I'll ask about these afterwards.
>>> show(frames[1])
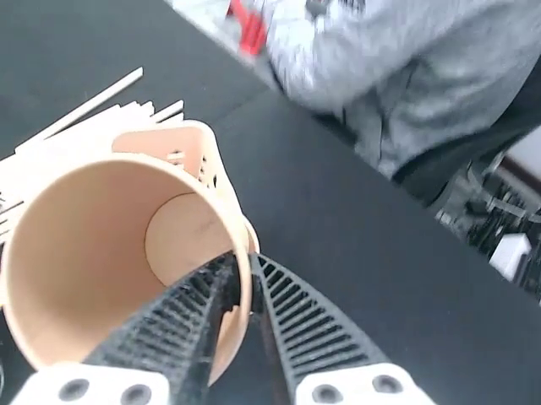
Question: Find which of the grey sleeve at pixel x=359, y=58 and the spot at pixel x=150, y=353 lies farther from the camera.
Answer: That would be the grey sleeve at pixel x=359, y=58.

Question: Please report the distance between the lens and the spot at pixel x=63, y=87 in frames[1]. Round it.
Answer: I'd say 0.46 m.

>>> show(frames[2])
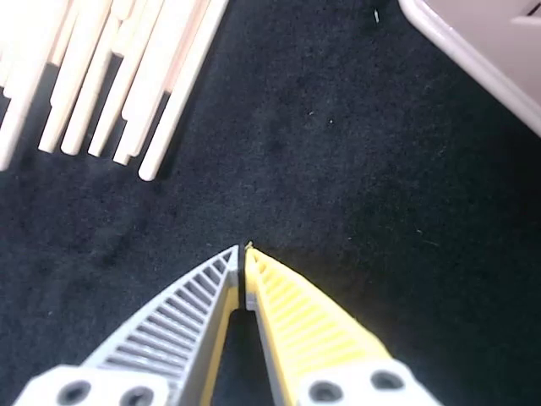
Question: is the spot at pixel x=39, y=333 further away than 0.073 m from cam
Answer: yes

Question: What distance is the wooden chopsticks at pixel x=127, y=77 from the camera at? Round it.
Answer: About 0.16 m.

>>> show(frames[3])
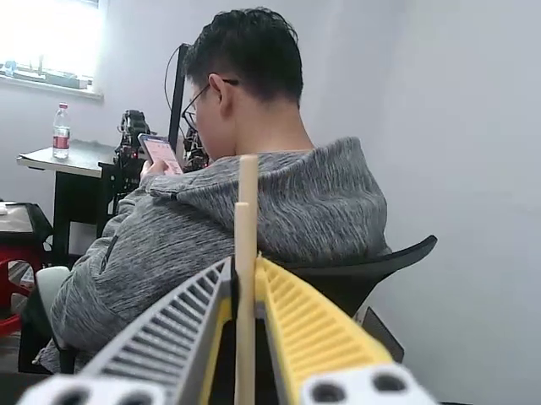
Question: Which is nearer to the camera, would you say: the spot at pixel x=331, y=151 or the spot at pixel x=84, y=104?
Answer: It looks like the spot at pixel x=331, y=151 is nearer.

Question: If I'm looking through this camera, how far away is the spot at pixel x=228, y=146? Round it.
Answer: Somewhere near 0.56 m.

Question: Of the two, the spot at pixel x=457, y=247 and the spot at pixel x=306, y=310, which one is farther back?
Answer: The farther one is the spot at pixel x=457, y=247.

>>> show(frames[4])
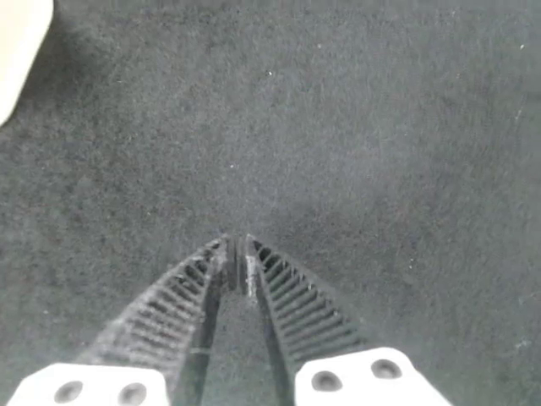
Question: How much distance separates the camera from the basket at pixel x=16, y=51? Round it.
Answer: Around 0.14 m.

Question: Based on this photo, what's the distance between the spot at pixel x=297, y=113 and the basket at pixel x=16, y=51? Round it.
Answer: My estimate is 0.11 m.

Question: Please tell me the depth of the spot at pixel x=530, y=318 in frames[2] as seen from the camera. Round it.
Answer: Its depth is about 0.14 m.

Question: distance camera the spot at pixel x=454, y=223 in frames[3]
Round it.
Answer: The spot at pixel x=454, y=223 in frames[3] sits about 1.17 m away.

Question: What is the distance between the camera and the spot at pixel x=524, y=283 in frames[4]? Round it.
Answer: 0.18 m or so.

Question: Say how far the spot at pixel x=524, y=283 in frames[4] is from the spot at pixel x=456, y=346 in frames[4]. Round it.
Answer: It comes to 0.04 m.

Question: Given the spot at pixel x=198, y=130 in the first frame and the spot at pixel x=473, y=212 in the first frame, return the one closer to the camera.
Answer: That would be the spot at pixel x=198, y=130 in the first frame.

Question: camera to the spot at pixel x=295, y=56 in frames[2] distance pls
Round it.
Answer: Approximately 0.15 m.

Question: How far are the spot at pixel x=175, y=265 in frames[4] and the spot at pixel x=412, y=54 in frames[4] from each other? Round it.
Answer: About 0.14 m.

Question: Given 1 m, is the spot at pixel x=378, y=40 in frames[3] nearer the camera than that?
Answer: no

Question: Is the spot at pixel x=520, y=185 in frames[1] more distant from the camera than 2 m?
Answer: no

